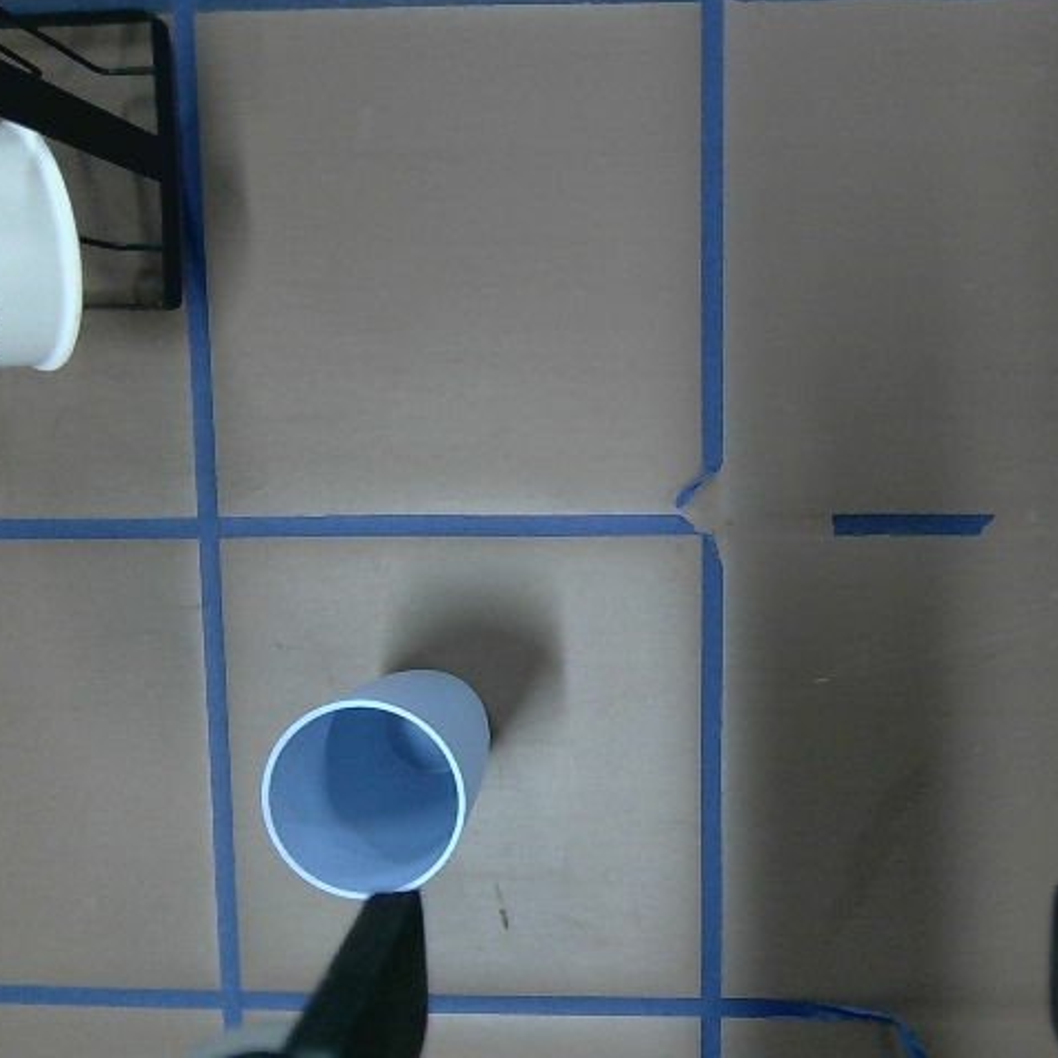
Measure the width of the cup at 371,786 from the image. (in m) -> roughly 0.099 m
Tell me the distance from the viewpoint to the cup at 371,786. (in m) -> roughly 0.468 m
